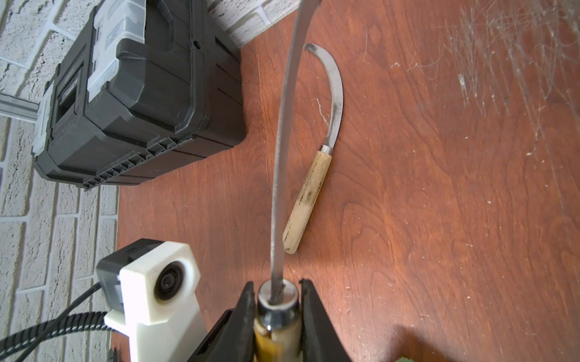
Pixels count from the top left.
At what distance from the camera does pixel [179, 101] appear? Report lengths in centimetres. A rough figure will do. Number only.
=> 24
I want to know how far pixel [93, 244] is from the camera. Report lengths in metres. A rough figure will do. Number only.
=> 0.58
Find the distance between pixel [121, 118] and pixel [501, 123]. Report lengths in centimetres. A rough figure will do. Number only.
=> 39
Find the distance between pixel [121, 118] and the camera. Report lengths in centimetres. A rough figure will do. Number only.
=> 23
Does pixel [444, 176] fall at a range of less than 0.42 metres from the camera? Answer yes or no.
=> yes
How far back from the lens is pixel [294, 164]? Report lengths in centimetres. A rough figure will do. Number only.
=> 29
